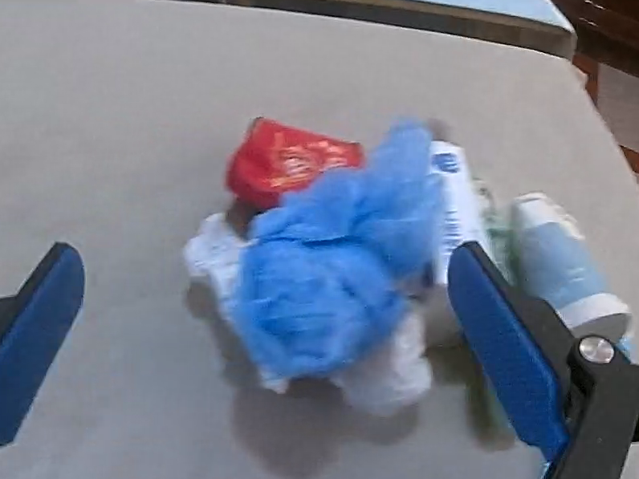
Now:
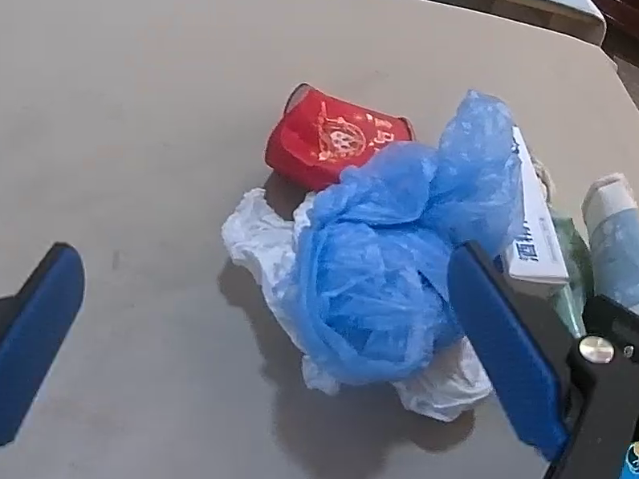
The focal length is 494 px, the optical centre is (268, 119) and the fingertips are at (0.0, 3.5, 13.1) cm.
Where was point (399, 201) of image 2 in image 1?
[328, 220]
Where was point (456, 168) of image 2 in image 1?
[380, 189]
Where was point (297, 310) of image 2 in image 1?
[242, 317]
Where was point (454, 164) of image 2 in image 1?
[379, 186]
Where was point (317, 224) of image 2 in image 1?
[256, 242]
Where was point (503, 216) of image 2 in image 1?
[426, 230]
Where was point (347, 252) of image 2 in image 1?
[276, 265]
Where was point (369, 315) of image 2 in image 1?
[293, 318]
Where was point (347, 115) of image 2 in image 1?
[304, 142]
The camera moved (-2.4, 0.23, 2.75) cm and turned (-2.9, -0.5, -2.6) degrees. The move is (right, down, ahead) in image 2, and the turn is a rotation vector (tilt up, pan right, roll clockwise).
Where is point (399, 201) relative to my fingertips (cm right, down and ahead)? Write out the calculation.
Same point in image 1: (328, 220)
Lens distortion: small
Without the rotation = (328, 220) rotated by (2.9, 0.5, 2.6) degrees = (328, 197)
Disparity in x = 328 - 399 = -71 px
Pixels from centre = 328 - 268 = 60 px
Depth = (focal length * move right - pixels from centre * move ahead) / disparity = (494 * (-2.4) - 60 * 2.75) / (-71) = (-1185.6 - 165) / (-71) = -1350.6 / (-71) = 19.0 cm
Right of the camera ~ 5.2 cm
Down from the camera ~ 3.3 cm
From the fingertips = (right, down, depth) - fingertips = (5.2, 3.3, 19.0) - (0.0, 3.5, 13.1) = (5.2, -0.2, 5.9) cm
Between the fingers? no
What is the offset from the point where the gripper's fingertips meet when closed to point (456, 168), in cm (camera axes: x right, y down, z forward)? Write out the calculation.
Same point in image 1: (380, 189)
Lens distortion: too large to triangulate
Depth ~ 18.2 cm
Right of the camera ~ 7.3 cm
Down from the camera ~ 1.9 cm
From the fingertips = (right, down, depth) - fingertips = (7.3, 1.9, 18.2) - (0.0, 3.5, 13.1) = (7.3, -1.6, 5.1) cm
Between the fingers? no
